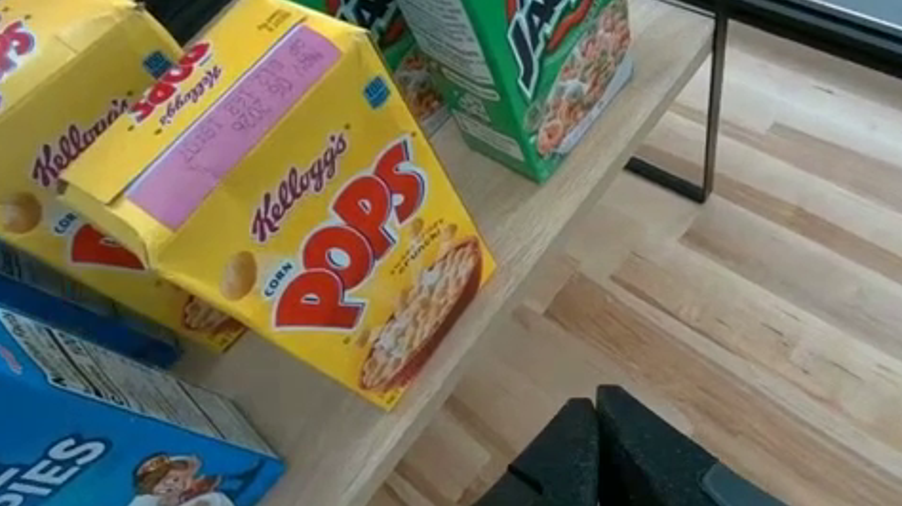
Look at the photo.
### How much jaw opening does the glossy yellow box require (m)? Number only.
0.070

